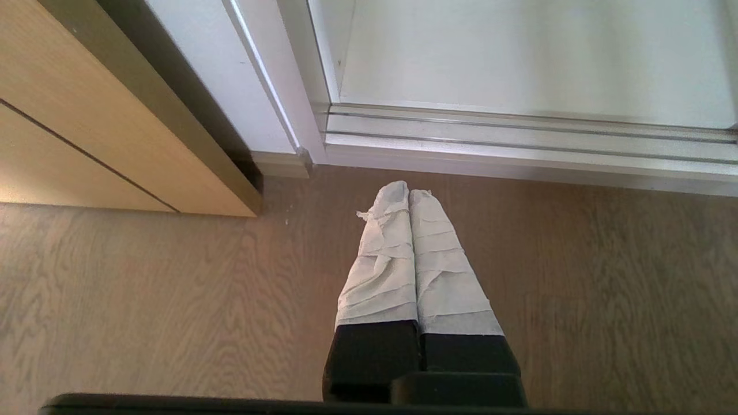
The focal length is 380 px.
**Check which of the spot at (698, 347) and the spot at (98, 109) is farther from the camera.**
The spot at (698, 347).

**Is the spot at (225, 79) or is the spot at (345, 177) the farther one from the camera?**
The spot at (345, 177).

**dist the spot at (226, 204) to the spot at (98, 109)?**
Around 0.272 m.

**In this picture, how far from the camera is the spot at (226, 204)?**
Around 0.626 m.

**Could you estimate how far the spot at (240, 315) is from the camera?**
Around 0.643 m.

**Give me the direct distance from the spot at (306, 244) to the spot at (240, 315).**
Around 0.166 m.

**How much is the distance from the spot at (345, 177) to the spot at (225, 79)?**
Around 0.298 m.

